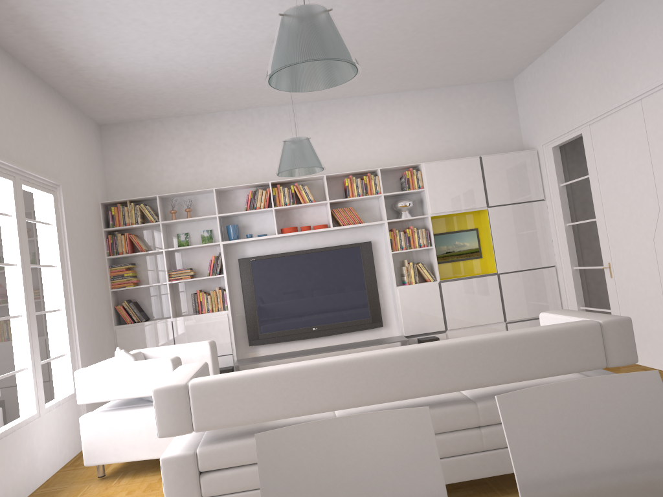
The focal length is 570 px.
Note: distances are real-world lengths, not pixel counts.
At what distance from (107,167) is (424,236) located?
4013mm

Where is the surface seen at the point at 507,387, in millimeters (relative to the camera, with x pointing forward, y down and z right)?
(3294, 866, 1012)

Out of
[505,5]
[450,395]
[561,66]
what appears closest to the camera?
[450,395]

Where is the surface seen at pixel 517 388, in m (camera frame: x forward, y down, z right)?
(3.24, 0.86, 1.05)

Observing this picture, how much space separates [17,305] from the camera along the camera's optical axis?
14.7 feet

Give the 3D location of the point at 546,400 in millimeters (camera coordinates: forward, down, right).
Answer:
(1598, 458, 597)

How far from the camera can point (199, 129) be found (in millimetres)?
7250

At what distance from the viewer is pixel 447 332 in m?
6.95

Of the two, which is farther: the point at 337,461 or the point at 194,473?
the point at 194,473

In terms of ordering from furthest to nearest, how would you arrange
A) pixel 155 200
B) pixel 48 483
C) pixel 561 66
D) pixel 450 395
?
pixel 155 200
pixel 561 66
pixel 48 483
pixel 450 395

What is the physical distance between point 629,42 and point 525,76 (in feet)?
7.03

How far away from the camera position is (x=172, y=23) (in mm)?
4704

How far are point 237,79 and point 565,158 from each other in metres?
4.00

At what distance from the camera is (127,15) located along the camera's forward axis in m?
4.47

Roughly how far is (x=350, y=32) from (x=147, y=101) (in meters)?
2.58

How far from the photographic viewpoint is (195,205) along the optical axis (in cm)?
710

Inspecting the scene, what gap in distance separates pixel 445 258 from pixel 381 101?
2192 millimetres

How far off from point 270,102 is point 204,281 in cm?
237

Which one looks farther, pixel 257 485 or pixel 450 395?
pixel 450 395

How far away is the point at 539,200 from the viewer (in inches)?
281

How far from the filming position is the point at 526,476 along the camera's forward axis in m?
1.50

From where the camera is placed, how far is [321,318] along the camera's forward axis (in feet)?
23.1

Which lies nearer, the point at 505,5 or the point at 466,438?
the point at 466,438
